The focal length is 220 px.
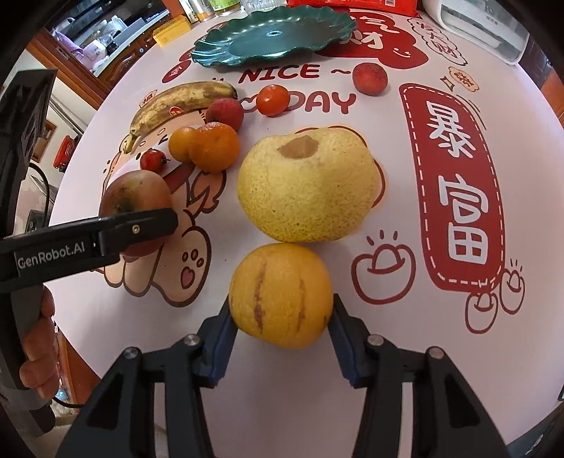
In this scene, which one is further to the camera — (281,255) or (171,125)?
(171,125)

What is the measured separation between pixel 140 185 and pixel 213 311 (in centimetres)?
10.2

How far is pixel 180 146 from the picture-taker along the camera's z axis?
0.503 feet

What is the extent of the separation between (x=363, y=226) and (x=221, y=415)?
181mm

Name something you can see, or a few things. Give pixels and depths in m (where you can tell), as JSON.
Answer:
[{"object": "yellow box", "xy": [171, 31]}, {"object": "orange-yellow striped melon", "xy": [280, 294], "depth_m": 0.087}, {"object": "big yellow pear", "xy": [306, 185], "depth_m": 0.086}]

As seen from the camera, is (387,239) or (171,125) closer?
(387,239)

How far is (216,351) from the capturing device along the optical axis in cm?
7.2

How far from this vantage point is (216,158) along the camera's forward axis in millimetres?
143

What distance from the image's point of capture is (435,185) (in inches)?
5.11

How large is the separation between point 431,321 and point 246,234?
0.471ft

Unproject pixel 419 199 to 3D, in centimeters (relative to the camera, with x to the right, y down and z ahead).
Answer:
(9.8, -3.1, 13.1)

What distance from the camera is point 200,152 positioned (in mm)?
140

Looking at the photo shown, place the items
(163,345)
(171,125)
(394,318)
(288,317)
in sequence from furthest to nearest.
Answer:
1. (171,125)
2. (163,345)
3. (394,318)
4. (288,317)

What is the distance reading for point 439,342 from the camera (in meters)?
0.108

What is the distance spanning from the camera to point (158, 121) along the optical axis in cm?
19.1

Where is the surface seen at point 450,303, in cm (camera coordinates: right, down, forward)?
(11.6, 4.3, 11.2)

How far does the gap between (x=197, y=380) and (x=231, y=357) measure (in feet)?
0.261

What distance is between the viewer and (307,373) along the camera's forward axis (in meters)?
0.123
